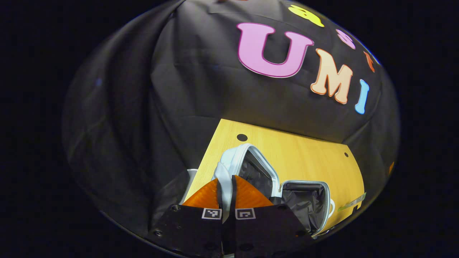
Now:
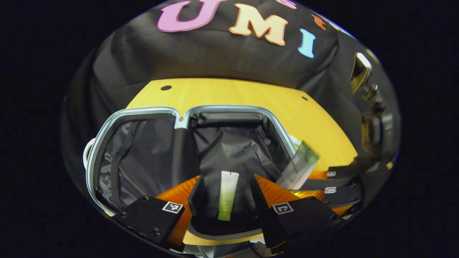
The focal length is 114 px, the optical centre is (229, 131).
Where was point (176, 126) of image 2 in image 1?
[274, 194]
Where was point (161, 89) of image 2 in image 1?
[237, 136]
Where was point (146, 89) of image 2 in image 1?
[221, 131]
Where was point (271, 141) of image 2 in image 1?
[319, 201]
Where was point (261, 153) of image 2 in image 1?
[311, 207]
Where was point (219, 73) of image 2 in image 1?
[288, 127]
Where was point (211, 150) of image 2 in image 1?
hidden
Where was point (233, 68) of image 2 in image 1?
[301, 125]
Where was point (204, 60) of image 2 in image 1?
[281, 114]
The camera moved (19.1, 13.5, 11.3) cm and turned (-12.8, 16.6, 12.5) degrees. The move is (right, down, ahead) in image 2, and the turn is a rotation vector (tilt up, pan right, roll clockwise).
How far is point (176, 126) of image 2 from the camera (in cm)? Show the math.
In image 1: (274, 194)
Lens distortion: too large to triangulate
Depth by eye ≈ 22.4 cm
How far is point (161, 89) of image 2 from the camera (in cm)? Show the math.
In image 1: (237, 136)
Lens distortion: too large to triangulate
Depth by eye ≈ 44.0 cm
